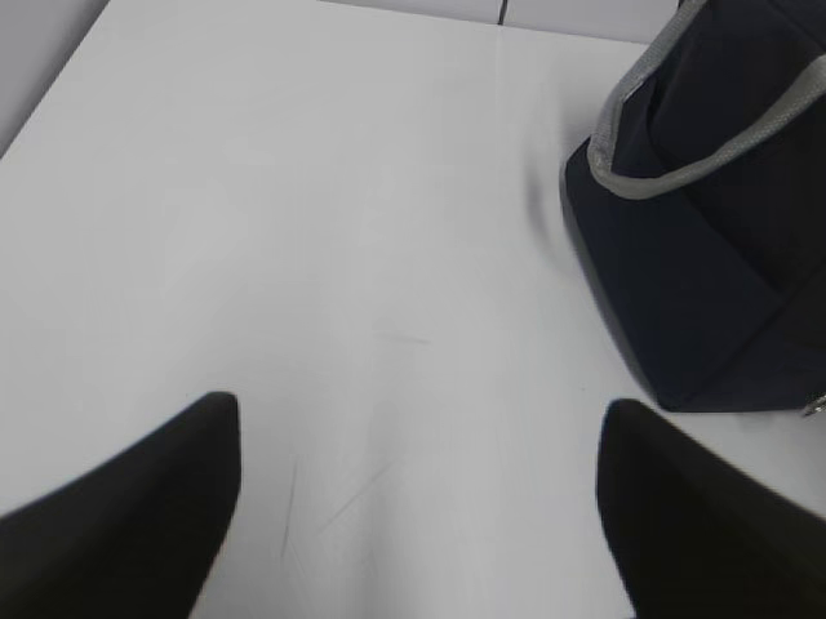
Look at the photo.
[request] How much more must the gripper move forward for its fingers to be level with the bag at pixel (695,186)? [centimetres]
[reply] 26.3 cm.
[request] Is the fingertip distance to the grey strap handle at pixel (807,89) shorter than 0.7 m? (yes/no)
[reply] yes
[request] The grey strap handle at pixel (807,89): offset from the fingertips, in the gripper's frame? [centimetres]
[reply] The gripper should go 18.3 cm to the right, 5.2 cm up and 21.7 cm forward.
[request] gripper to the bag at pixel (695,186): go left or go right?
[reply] For the bag at pixel (695,186), it's right.
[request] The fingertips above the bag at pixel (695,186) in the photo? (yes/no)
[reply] No.
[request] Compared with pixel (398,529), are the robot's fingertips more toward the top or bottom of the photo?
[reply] The robot's fingertips are nearer the top of the photo than pixel (398,529).
